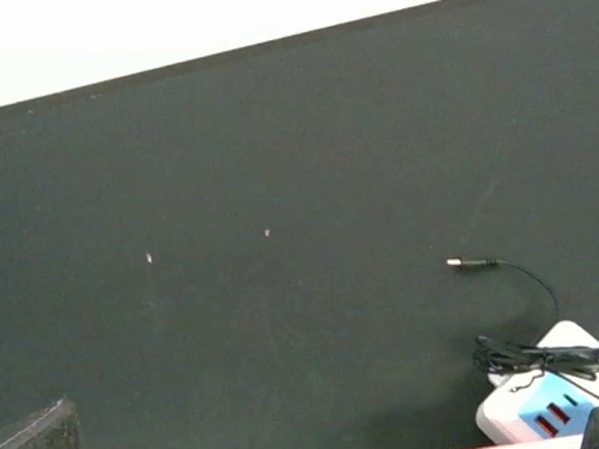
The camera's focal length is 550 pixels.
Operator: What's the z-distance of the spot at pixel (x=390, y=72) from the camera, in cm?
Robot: around 47.5 centimeters
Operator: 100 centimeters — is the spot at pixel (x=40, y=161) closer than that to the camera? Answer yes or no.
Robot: yes
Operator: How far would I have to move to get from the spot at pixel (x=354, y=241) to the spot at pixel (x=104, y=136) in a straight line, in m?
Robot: around 0.231 meters
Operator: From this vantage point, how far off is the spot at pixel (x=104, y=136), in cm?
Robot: around 46.2 centimeters
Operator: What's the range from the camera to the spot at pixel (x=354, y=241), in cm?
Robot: around 38.3 centimeters
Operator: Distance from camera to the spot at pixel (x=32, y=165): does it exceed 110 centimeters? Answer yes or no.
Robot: no
